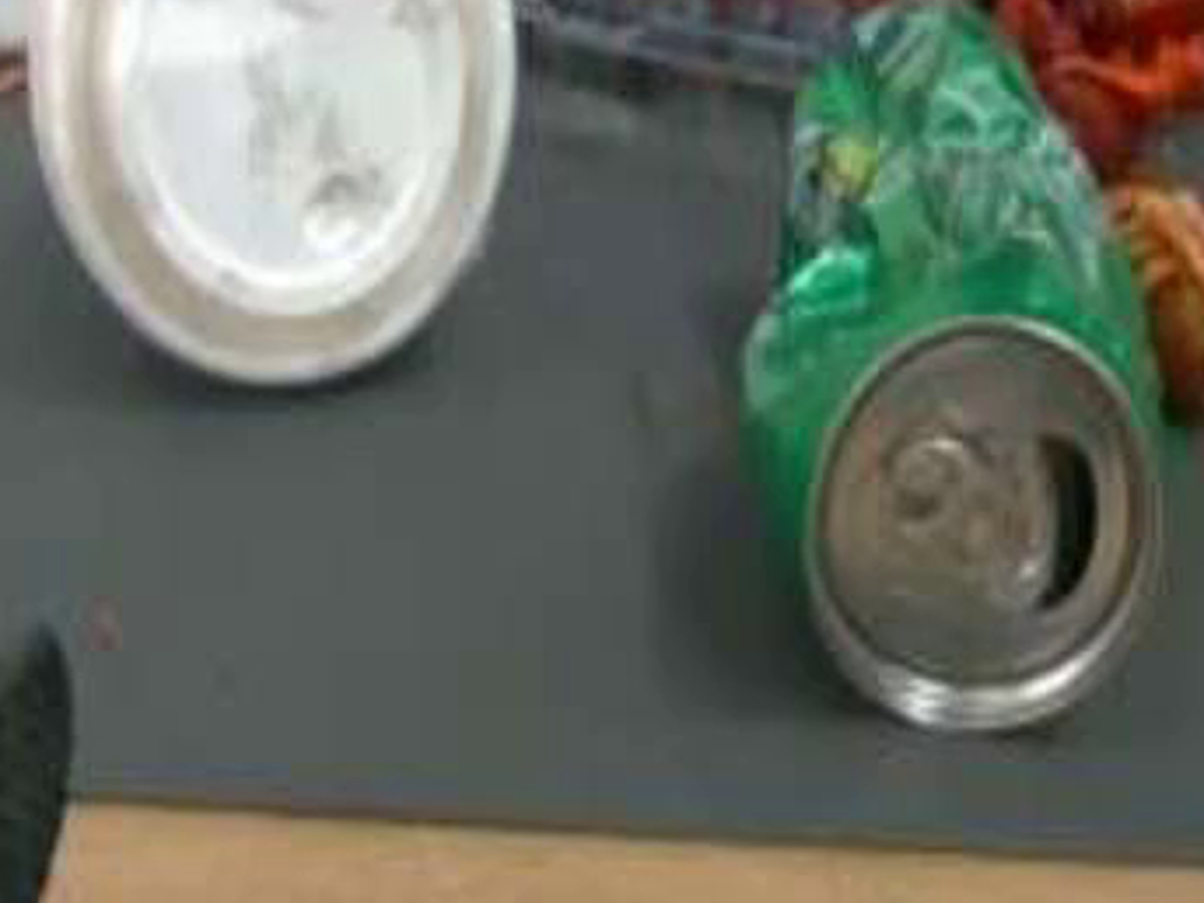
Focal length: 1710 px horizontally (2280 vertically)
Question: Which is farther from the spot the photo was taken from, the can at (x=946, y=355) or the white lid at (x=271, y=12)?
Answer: The white lid.

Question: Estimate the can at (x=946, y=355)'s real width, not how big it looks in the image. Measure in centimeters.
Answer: Approx. 6.6 centimeters.

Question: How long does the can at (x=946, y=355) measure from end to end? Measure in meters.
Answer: Approx. 0.135 meters.

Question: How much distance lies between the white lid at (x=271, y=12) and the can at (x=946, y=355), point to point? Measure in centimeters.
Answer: Approx. 14.0 centimeters.

